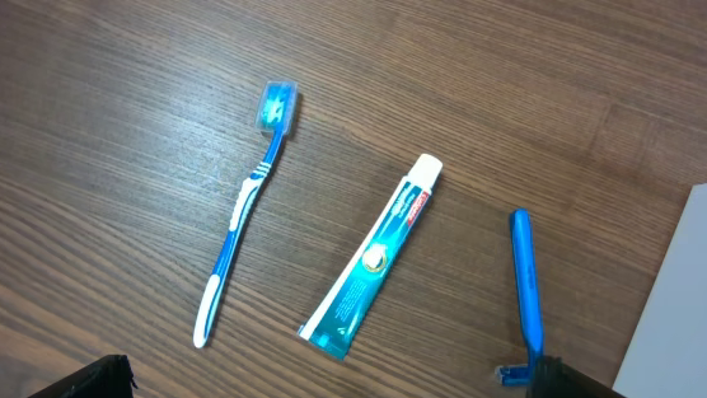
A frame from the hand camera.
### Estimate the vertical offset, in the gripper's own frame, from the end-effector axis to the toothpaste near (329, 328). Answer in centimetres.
10.4 centimetres down

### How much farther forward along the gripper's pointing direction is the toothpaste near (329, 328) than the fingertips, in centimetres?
14.2 centimetres

